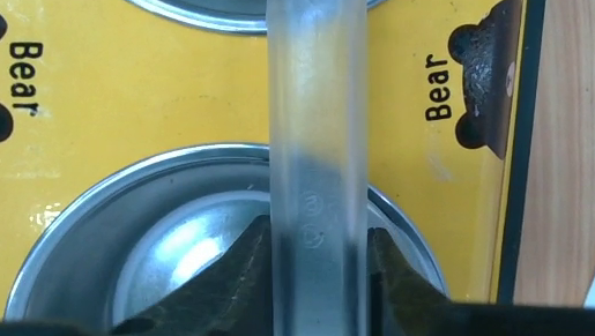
The surface at (458, 234) nearer to the lens than the surface at (553, 80)? -> yes
Distance of the surface at (160, 45) from the lens in cm? Digits only. -> 14.1
If I'm looking through this camera, how far away is the surface at (294, 0) in cm? Digits only. -> 11.8
What's the range from the camera to the surface at (408, 217) in cm? Digits only. -> 15.1
I'm wondering how far the surface at (458, 234) is from the surface at (553, 80). (Unit: cm) Digits only. -> 8.6
Where along the depth axis is the surface at (209, 80), counting from the camera in cm? Digits only. -> 14.3
Could you work out the distance between the surface at (160, 45) and the surface at (66, 102) in cm? Digits only. -> 3.0
